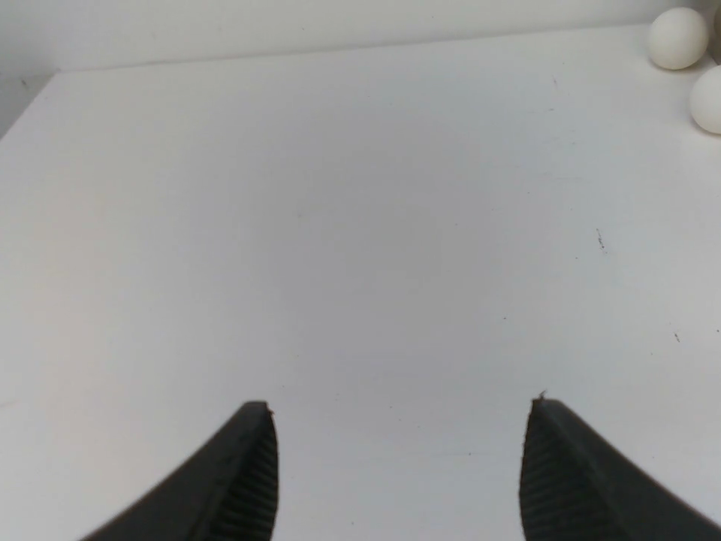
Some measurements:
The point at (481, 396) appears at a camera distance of 29.0cm.
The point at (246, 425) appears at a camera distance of 10.4cm.
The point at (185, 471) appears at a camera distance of 9.1cm.
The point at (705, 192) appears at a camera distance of 37.4cm.
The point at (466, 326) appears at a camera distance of 32.2cm.
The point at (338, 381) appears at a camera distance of 30.7cm.
